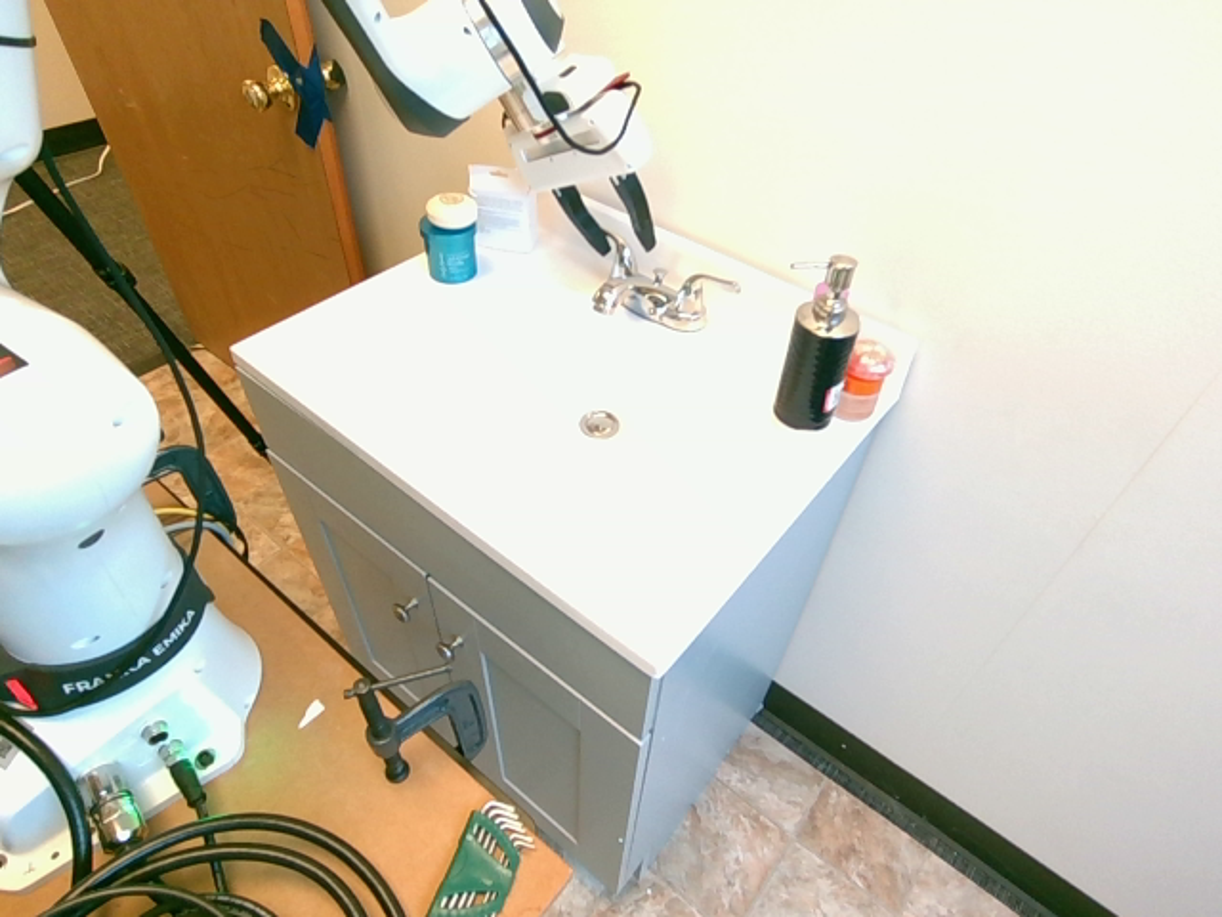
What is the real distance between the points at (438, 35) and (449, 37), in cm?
1.0
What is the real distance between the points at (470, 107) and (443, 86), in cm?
3.6
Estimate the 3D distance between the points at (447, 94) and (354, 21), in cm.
10.1
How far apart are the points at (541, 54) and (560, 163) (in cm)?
15.9
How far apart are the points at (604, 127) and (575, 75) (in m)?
0.058
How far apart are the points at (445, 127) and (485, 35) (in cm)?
9.2
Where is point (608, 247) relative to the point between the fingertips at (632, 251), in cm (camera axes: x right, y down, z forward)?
-3.0, -1.2, 2.7
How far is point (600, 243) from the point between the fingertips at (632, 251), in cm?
4.6
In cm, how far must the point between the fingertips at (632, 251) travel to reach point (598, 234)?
5.1
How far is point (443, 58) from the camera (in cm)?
66.2
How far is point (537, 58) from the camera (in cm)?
68.6
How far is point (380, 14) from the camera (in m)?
0.609
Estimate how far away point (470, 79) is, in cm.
67.7
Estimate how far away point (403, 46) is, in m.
0.652
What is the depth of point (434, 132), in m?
0.711
